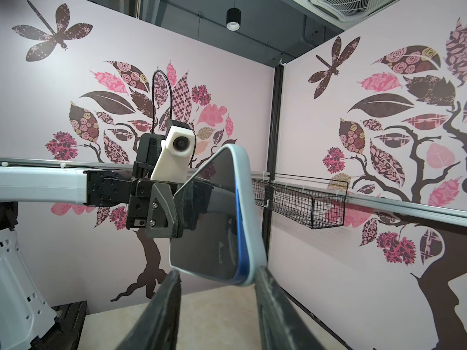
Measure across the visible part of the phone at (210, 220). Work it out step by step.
True size ≈ 7.6 cm
Edges: (201, 167), (221, 281)
Size in pixels = sqrt((221 - 201)^2 + (281 - 167)^2) = 116 px
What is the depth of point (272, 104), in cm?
95.8
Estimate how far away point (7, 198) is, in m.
0.33
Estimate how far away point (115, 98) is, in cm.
68.5
